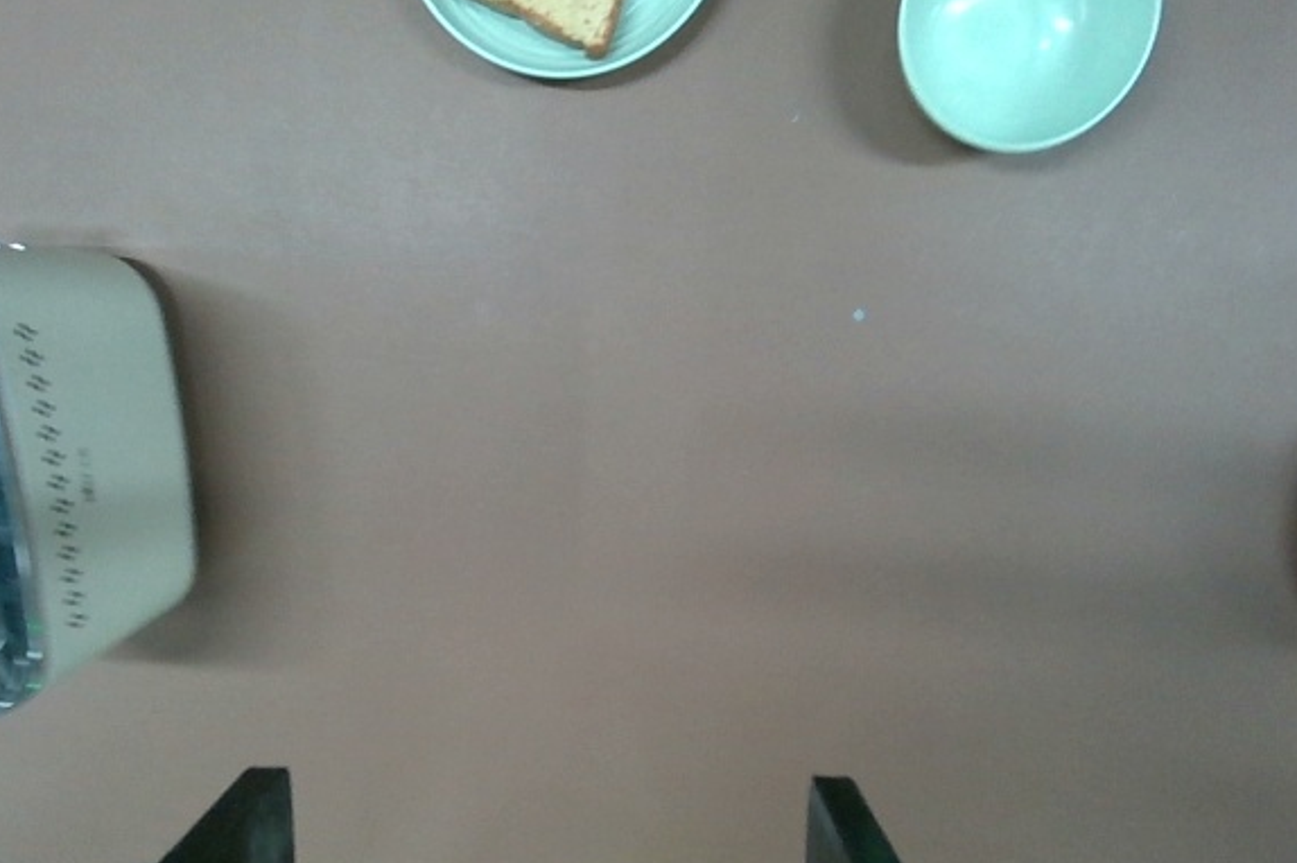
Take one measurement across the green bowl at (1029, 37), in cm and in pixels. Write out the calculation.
Physical span ≈ 13.1 cm
Edge pixels: (900, 47), (1151, 47)
Span in the image = 1151 - 900 = 251 px
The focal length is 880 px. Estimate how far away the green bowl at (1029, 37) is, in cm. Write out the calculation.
Depth = focal length × physical span / span in the image = 880 × 13.1 / 251 = 45.9 cm
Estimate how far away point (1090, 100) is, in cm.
47.9
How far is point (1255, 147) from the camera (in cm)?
51.4
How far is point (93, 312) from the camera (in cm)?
50.2
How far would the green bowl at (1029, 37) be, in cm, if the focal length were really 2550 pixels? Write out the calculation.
Depth = focal length × physical span / span in the image = 2550 × 13.1 / 251 = 133.1 cm
